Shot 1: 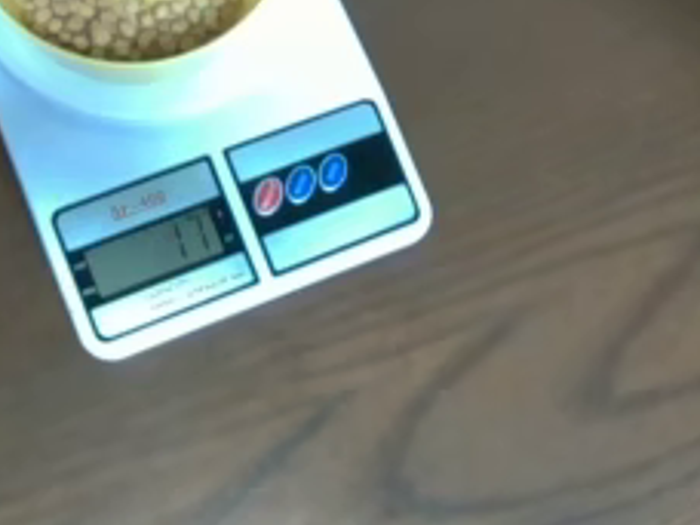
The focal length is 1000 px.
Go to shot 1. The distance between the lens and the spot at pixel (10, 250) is 39.2cm.
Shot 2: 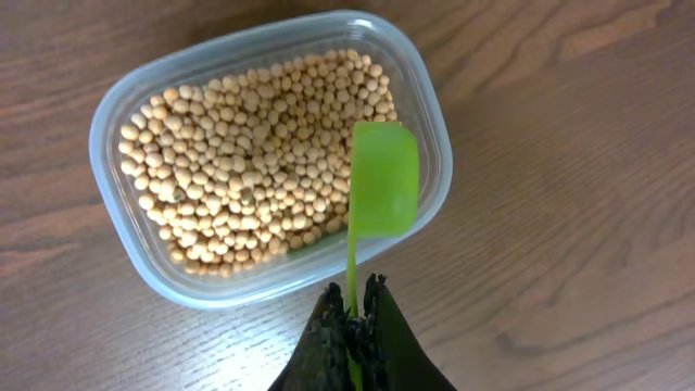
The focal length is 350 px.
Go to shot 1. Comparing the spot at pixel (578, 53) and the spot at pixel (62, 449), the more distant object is the spot at pixel (578, 53).
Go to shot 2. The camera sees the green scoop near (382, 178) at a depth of 11.1cm.
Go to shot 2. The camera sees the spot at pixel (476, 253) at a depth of 26.6cm.
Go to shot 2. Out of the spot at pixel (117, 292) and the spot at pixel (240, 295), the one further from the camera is the spot at pixel (117, 292).
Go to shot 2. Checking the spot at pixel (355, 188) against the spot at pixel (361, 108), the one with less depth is the spot at pixel (355, 188).
